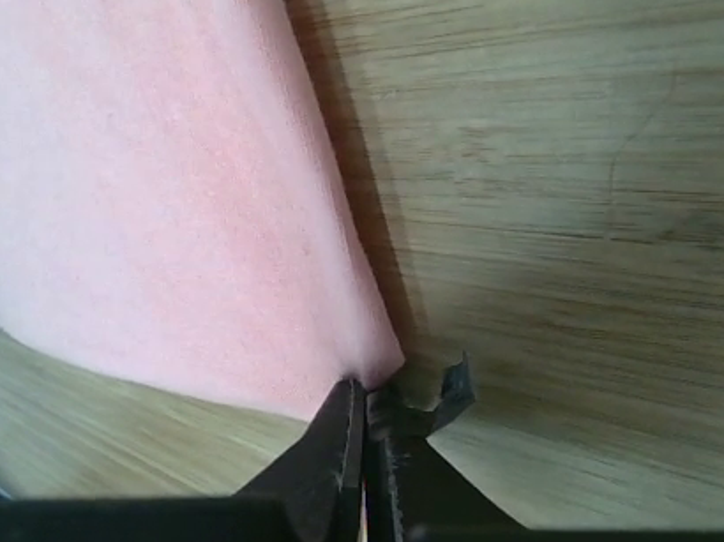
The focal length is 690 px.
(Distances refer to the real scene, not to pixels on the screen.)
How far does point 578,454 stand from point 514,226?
0.044 meters

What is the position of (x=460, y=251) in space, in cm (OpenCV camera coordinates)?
(1.7, -0.3, 12.0)

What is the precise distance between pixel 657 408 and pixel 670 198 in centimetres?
3.5

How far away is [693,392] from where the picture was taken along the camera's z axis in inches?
3.97

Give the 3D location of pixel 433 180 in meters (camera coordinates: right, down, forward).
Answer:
(0.012, -0.015, 0.117)

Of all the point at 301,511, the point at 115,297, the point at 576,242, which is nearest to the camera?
the point at 301,511

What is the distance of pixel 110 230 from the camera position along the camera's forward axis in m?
0.185

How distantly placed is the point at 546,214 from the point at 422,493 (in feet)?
0.152

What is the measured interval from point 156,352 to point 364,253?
0.093 m

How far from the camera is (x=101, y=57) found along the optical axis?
0.154m

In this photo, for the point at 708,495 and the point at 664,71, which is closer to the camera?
the point at 664,71

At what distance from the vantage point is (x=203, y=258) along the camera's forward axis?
0.530ft

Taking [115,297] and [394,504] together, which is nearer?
[394,504]

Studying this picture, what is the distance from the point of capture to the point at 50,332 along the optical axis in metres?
0.247

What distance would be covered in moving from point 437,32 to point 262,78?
34 millimetres

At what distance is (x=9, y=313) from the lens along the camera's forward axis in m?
0.267

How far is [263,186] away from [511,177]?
0.168 ft

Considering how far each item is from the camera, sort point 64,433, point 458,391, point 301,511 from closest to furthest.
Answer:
1. point 301,511
2. point 458,391
3. point 64,433

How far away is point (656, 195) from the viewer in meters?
0.092

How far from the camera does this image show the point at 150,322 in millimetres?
194

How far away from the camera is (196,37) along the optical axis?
0.427ft

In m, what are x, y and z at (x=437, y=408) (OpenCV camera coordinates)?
(0.014, 0.027, 0.132)

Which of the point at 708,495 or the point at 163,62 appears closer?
the point at 708,495
